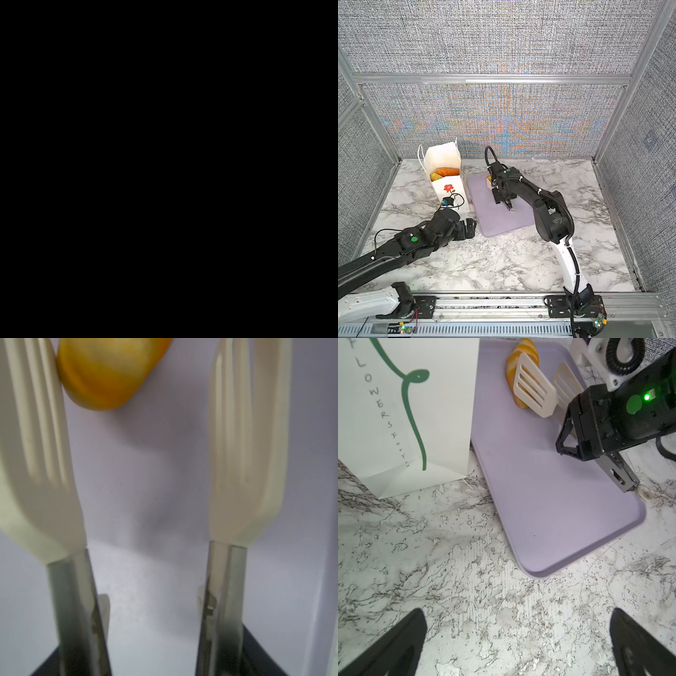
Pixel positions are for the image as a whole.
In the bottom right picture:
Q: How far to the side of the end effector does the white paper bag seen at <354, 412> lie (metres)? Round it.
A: 0.10 left
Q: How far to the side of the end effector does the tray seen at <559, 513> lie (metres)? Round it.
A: 0.07 right
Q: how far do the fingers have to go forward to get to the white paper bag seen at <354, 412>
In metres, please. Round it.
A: 0.08
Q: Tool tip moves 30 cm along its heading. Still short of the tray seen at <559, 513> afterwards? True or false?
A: False.
